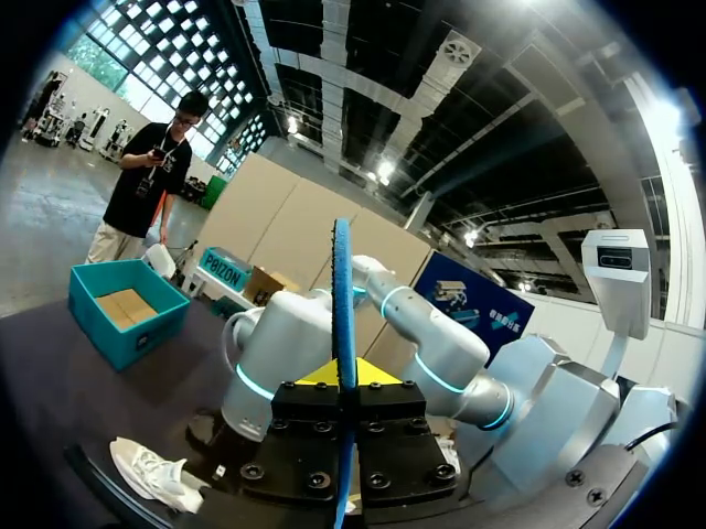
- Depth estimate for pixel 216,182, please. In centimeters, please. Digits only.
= 556.0
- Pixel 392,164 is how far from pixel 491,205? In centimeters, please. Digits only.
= 317.7
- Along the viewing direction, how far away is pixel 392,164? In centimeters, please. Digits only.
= 637.0
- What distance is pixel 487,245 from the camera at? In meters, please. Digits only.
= 7.215
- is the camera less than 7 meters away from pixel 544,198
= yes
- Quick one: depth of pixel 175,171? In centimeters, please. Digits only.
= 106.2
